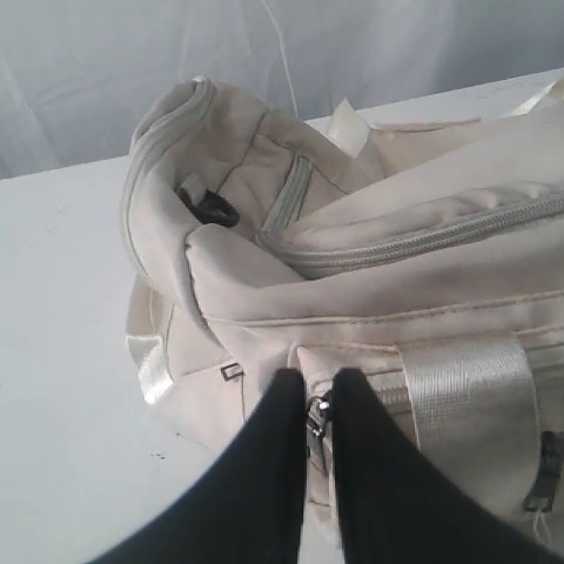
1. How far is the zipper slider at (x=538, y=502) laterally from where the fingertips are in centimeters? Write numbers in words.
Eight centimetres right.
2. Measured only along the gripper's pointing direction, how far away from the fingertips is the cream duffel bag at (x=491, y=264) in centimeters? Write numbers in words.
Eight centimetres.
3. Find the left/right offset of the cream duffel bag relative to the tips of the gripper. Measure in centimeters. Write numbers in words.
Six centimetres right.
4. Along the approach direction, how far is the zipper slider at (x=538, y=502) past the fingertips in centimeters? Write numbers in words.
Seven centimetres.
